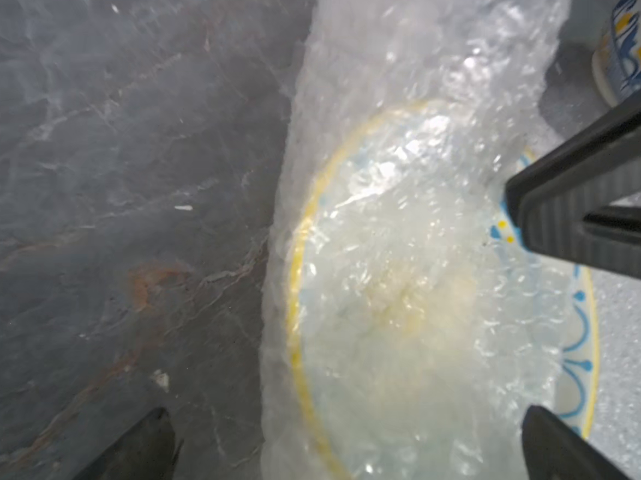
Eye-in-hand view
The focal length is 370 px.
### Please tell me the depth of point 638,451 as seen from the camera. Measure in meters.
Roughly 0.226m.

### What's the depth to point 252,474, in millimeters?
Roughly 132mm.

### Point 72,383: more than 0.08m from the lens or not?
Yes.

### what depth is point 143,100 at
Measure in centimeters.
Roughly 13.0cm.

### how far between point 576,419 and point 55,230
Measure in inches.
Roughly 7.1in.

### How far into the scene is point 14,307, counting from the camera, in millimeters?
Roughly 111mm.

